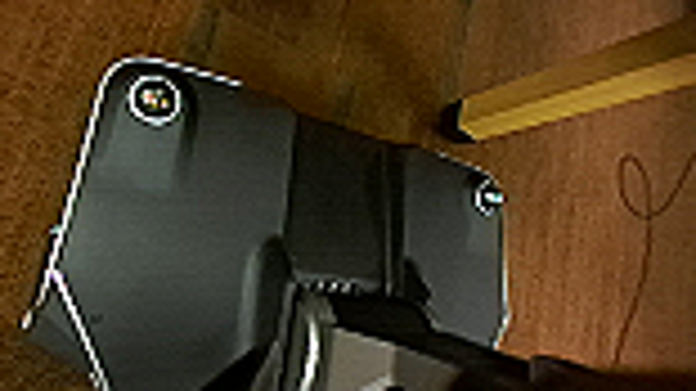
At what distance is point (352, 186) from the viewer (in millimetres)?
617

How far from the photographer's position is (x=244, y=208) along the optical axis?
483 millimetres

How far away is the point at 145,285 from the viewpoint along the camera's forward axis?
0.427 meters

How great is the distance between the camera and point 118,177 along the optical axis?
42.3 cm

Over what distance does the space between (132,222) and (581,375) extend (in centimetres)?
41.2

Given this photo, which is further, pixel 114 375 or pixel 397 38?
pixel 397 38

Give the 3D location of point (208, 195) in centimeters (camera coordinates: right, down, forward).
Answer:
(-16.1, 0.0, 46.6)

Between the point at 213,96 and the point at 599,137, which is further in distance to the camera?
the point at 599,137

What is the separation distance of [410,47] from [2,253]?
93.8 cm

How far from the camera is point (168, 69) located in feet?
1.516

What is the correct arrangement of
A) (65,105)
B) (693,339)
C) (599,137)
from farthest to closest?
(693,339), (599,137), (65,105)

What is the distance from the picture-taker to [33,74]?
62.0 cm

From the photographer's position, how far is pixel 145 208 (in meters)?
0.433

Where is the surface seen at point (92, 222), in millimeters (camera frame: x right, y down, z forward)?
(-259, 27, 407)

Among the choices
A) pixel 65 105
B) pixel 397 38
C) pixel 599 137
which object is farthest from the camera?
pixel 599 137

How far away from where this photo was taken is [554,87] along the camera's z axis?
818 millimetres

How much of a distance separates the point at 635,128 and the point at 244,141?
5.762ft

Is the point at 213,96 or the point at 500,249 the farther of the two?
the point at 500,249

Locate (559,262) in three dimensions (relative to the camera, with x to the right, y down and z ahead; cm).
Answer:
(67.6, 21.6, 133.2)

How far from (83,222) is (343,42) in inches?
27.72

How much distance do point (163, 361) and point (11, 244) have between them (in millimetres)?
357

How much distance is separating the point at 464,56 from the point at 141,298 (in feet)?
3.419

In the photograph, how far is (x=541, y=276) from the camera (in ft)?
4.193
